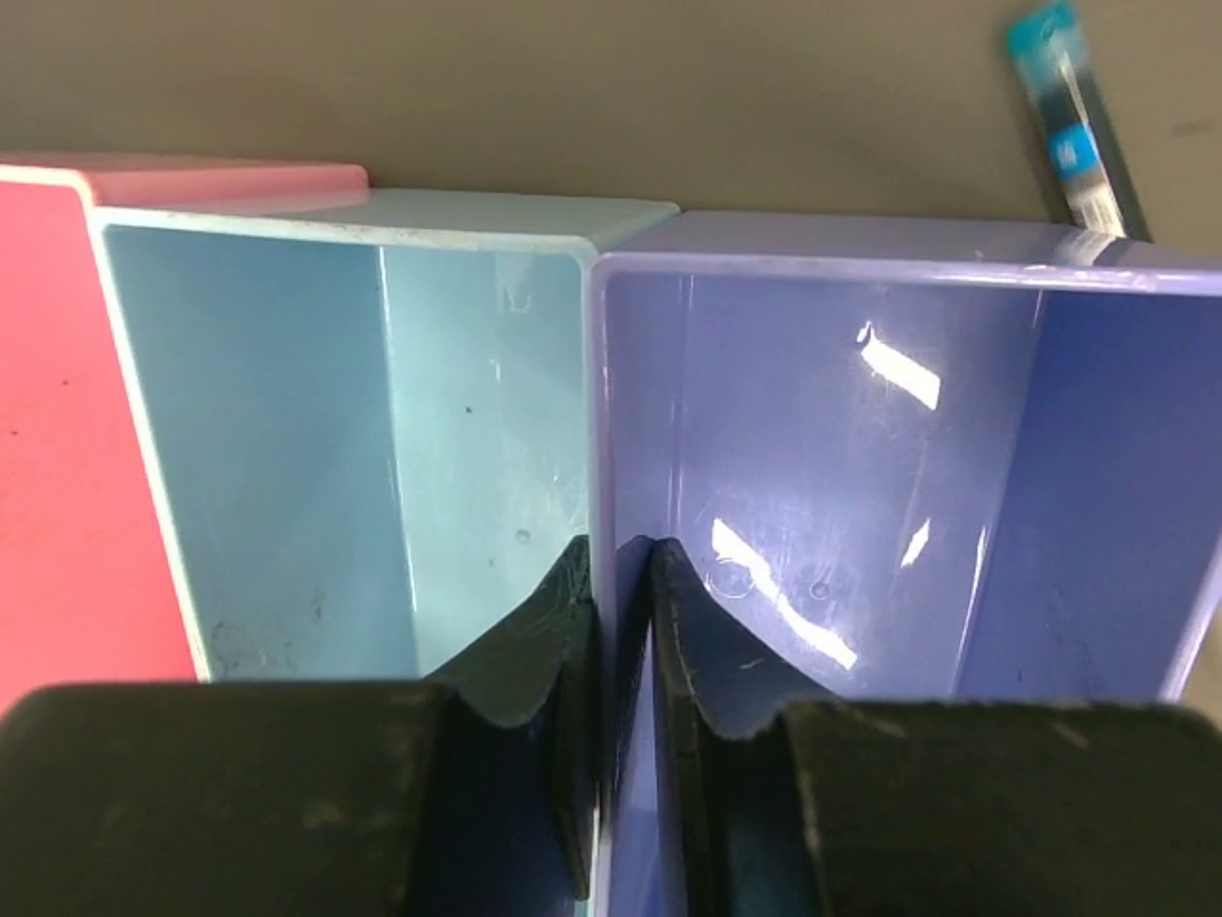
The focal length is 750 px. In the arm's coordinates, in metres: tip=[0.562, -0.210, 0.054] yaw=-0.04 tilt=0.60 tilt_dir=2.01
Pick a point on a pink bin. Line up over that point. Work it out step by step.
Pink bin: at (58, 577)
Where the gripper would land: (676, 482)
Error right in the picture ~ -0.162 m
Error up in the picture ~ -0.029 m
Picture right, in the arm's axes = (cos(yaw), sin(yaw)) = (cos(-0.04), sin(-0.04)) = (0.999, -0.040)
Picture up, in the arm's axes = (-sin(yaw), cos(yaw)) = (0.040, 0.999)
Move = error right * picture right + error up * picture up = -0.162 * (0.999, -0.040) + (-0.029) * (0.040, 0.999) = (-0.163, -0.022) m
Goal = tip + move = (0.562, -0.210) + (-0.163, -0.022) = (0.399, -0.232) m
Distance to move = sqrt((-0.163)**2 + (-0.022)**2) = 0.164 m
Lined up before moving (within 0.02 m)? 0.164 >= 0.02, so no
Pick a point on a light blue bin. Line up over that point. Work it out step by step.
Light blue bin: at (354, 377)
Where the gripper would land: (676, 482)
Error right in the picture ~ -0.078 m
Error up in the picture ~ 0.026 m
Picture right, in the arm's axes = (cos(yaw), sin(yaw)) = (cos(-0.04), sin(-0.04)) = (0.999, -0.040)
Picture up, in the arm's axes = (-sin(yaw), cos(yaw)) = (0.040, 0.999)
Move = error right * picture right + error up * picture up = -0.078 * (0.999, -0.040) + 0.026 * (0.040, 0.999) = (-0.077, 0.029) m
Goal = tip + move = (0.562, -0.210) + (-0.077, 0.029) = (0.485, -0.181) m
Distance to move = sqrt((-0.077)**2 + 0.029**2) = 0.082 m
Lined up before moving (within 0.02 m)? 0.082 >= 0.02, so no
